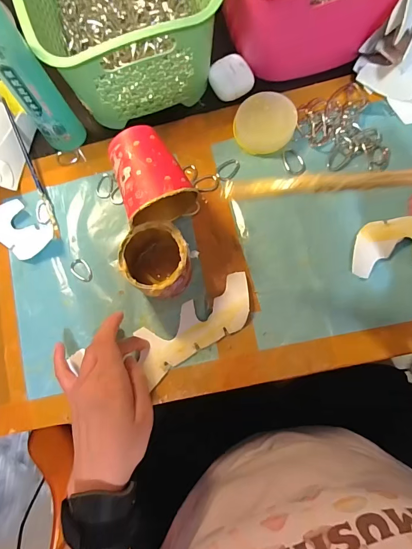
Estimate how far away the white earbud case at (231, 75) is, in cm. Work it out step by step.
Edges: (219, 58), (242, 97)
Actual size across the view ≈ 5.3 cm
Size in pixels = √((242 − 219)² + (97 − 58)²) = 45 px
Focal length ≈ 340 px
Distance = focal length × actual size / size in pixels = 340 × 5.3 / 45 = 40.0 cm
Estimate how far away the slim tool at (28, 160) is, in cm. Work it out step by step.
Edges: (4, 98), (60, 237)
Actual size across the view ≈ 17.7 cm
Size in pixels = √((60 − 4)² + (237 − 98)²) = 150 px
Distance = focal length × actual size / size in pixels = 340 × 17.7 / 150 = 40.1 cm
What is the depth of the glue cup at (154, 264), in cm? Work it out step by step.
Edges: (154, 221), (154, 298)
Actual size across the view ≈ 7.9 cm
Size in pixels = 298 − 221 = 77 px
Distance = focal length × actual size / size in pixels = 340 × 7.9 / 77 = 34.9 cm
